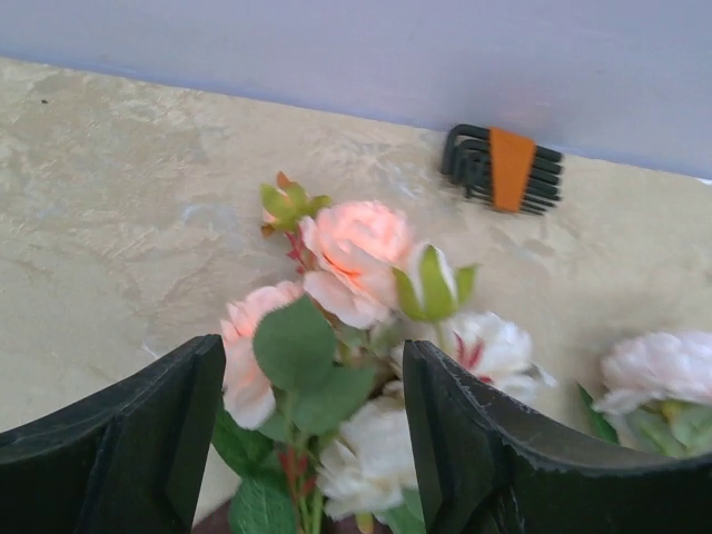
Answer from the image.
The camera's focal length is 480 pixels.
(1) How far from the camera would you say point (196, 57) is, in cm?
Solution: 26.7cm
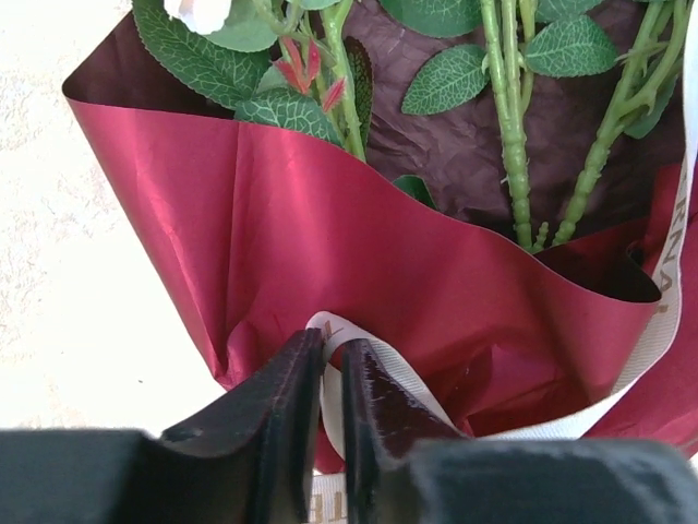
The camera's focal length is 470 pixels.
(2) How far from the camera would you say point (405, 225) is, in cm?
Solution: 12.1cm
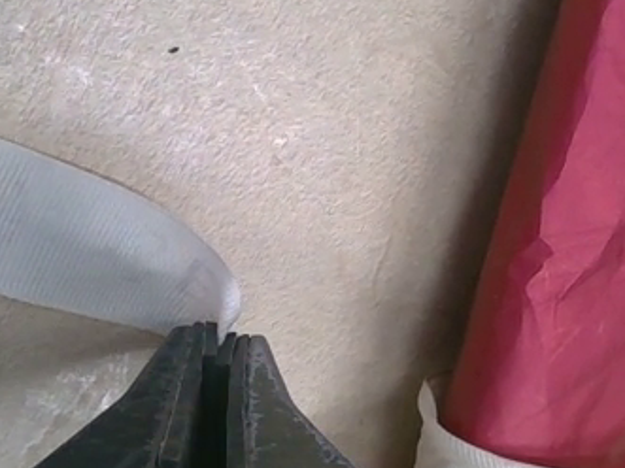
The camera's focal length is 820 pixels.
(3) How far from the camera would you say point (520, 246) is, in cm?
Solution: 16.4cm
